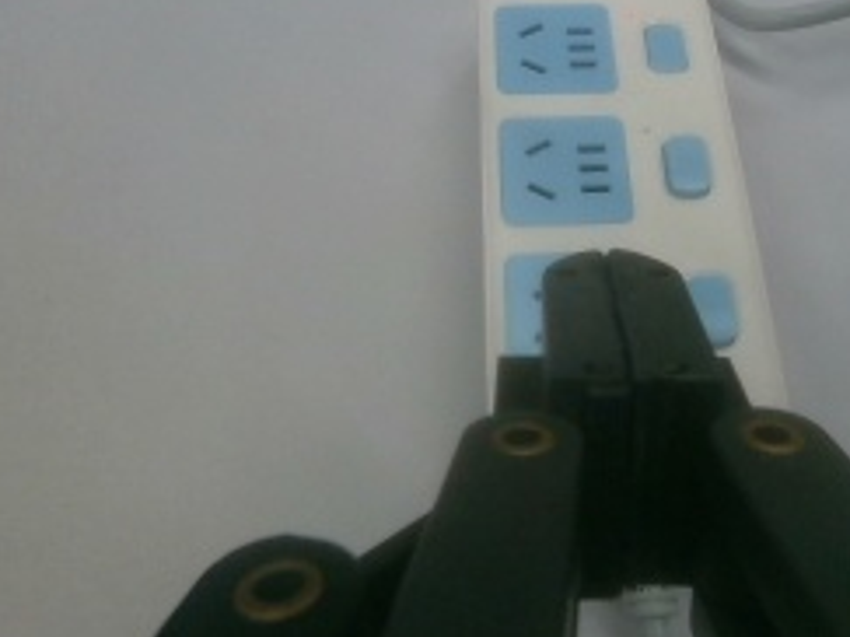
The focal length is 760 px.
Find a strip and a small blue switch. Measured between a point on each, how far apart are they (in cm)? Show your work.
Strip: pixel (592, 106), depth ≈ 21.4 cm
Small blue switch: pixel (690, 166), depth ≈ 20.4 cm
Gap across the image ≈ 3.1 cm
Depth gap = 21.4 - 20.4 = 1.0 cm
Distance = sqrt(gap across the image^2 + depth gap^2) = sqrt(3.1^2 + 1.0^2) = 3.3 cm
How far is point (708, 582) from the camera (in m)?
0.076
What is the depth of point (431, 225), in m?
0.228
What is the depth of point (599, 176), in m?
0.203
